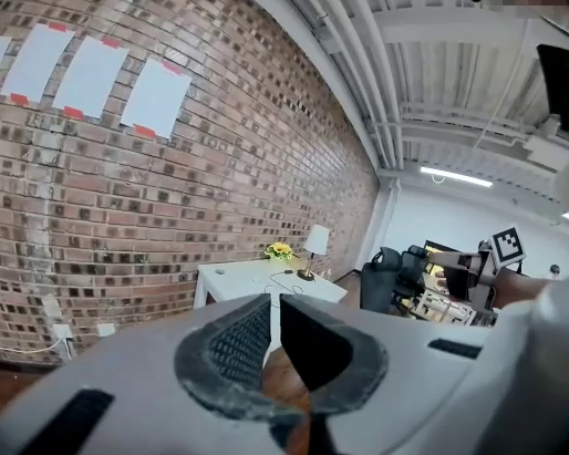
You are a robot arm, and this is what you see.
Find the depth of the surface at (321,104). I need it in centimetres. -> The surface at (321,104) sits about 122.0 cm away.
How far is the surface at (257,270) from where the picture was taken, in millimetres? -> It's roughly 1057 mm from the lens.
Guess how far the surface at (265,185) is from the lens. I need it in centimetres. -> 105.4 cm or so.
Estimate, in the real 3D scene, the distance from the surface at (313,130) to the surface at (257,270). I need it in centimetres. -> It comes to 118.6 cm.
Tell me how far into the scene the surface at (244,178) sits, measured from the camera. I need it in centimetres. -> I'd say 91.2 cm.
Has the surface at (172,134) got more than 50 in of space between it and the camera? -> no
